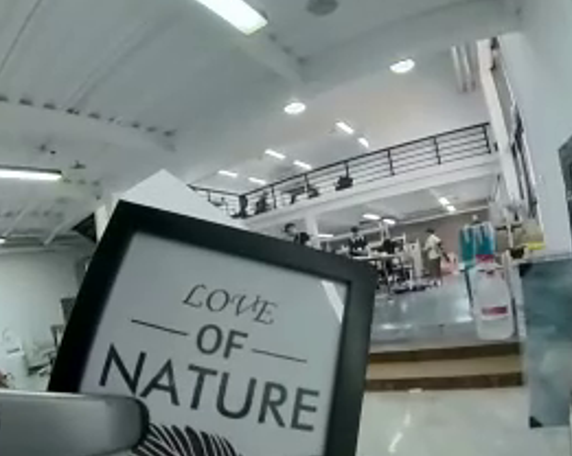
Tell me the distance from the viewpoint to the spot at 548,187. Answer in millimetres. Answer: That's 2415 millimetres.
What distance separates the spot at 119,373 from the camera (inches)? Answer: Roughly 5.5 inches.
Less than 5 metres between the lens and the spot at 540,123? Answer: yep
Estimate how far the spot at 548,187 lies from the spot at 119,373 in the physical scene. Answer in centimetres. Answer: My estimate is 333.2 centimetres.
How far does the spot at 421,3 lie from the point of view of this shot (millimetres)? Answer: Around 2353 millimetres.
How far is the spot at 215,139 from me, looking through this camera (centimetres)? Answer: Estimated at 385.3 centimetres.
